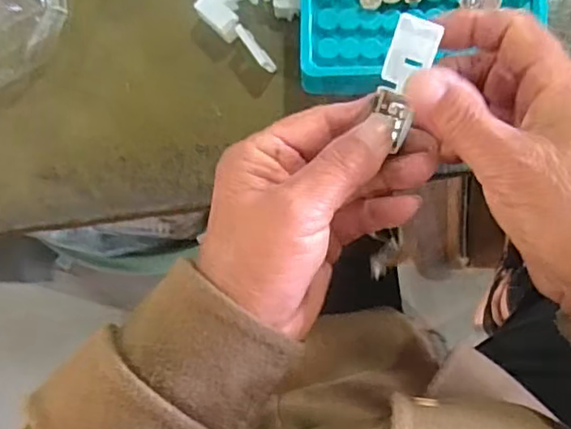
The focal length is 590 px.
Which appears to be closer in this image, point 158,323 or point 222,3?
point 158,323

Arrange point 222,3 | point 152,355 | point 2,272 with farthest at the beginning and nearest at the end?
point 2,272 > point 222,3 > point 152,355

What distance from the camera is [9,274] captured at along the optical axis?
96.9 cm

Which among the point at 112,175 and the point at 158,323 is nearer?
the point at 158,323

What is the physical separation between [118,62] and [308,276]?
198 mm

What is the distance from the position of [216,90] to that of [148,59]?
0.141 ft

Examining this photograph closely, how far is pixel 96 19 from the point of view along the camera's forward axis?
379mm

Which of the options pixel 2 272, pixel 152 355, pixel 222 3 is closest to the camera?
pixel 152 355

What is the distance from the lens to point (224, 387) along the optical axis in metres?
0.247

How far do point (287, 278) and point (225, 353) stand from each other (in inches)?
1.56

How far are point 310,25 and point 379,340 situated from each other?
0.704 ft

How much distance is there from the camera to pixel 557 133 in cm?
23.3

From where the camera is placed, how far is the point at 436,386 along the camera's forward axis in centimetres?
35.5

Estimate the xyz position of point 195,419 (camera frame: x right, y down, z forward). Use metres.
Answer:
(-0.037, 0.087, 0.246)

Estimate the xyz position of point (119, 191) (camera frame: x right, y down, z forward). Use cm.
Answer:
(-9.5, -1.1, 36.9)

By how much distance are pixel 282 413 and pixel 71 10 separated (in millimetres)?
268

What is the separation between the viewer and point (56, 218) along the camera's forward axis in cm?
36.8

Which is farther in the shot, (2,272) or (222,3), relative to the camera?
(2,272)

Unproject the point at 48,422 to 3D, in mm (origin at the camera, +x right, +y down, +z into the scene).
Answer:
(-102, 91, 261)

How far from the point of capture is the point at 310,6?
1.099 ft

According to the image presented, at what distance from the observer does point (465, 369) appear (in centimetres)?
37.4

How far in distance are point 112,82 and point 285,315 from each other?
19.6 centimetres

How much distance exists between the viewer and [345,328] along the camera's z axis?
43.9cm
